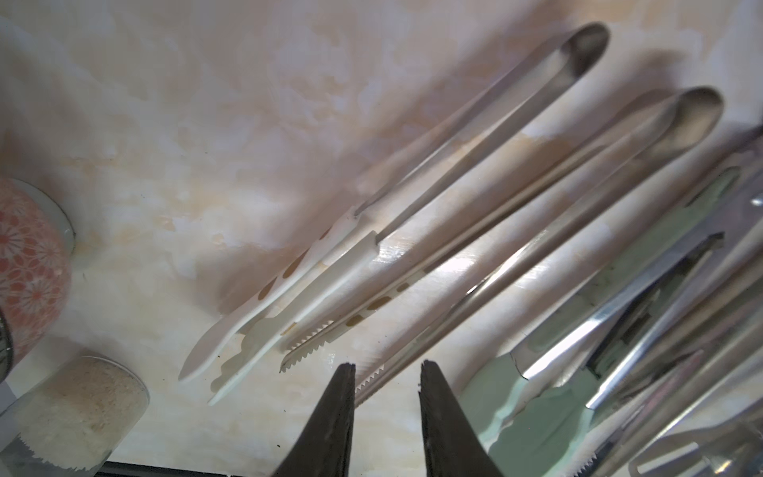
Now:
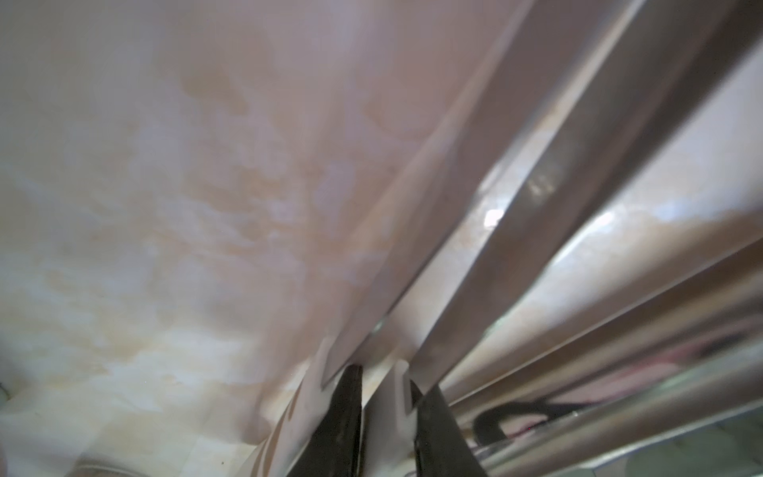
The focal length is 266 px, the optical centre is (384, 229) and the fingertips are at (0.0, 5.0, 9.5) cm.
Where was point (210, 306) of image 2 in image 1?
[277, 169]
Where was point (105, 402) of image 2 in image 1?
[153, 262]
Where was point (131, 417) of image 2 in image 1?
[164, 285]
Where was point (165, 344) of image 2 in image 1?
[231, 202]
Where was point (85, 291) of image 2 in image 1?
[197, 147]
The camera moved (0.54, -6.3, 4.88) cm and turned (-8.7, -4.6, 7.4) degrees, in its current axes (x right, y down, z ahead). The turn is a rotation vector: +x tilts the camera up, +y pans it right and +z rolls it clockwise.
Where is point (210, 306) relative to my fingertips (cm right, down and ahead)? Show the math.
Match in image 1: (277, 169)
Lens distortion: small
With the camera's turn undone = (277, 169) rotated by (8.7, 4.6, -7.4) degrees = (288, 141)
Parallax in y = 141 - 306 = -165 px
Pixels from centre = 141 - 229 = -88 px
Depth = (focal length * move down - pixels from centre * move ahead) / parallax = (266 * (-6.3) - (-88) * 4.88) / (-165) = (-1675.8 - (-429.44)) / (-165) = -1246.36 / (-165) = 7.6 cm
Right of the camera = (x - centre x) * depth / focal length = (210 - 384) * 7.6 / 266 = -5.0 cm
Down from the camera = (y - centre y) * depth / focal length = (306 - 229) * 7.6 / 266 = 2.2 cm
From the fingertips = (right, down, depth) - fingertips = (-5.0, 2.2, 7.6) - (0.0, 5.0, 9.5) = (-5.0, -2.8, -1.9) cm
Would the fingertips close on that exact spot? no
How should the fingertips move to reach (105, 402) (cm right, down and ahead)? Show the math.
Match in image 1: (153, 262)
Lens distortion: small
With the camera's turn undone = (153, 262) rotated by (8.7, 4.6, -7.4) degrees = (194, 247)
Parallax in y = 247 - 402 = -155 px
Pixels from centre = 247 - 229 = 18 px
Depth = (focal length * move down - pixels from centre * move ahead) / parallax = (266 * (-6.3) - 18 * 4.88) / (-155) = (-1675.8 - 87.84) / (-155) = -1763.64 / (-155) = 11.4 cm
Right of the camera ≈ -12.0 cm
Down from the camera ≈ 7.0 cm
From the fingertips = (right, down, depth) - fingertips = (-12.0, 7.0, 11.4) - (0.0, 5.0, 9.5) = (-12.0, 2.0, 1.9) cm
Would the fingertips close on that exact spot? no
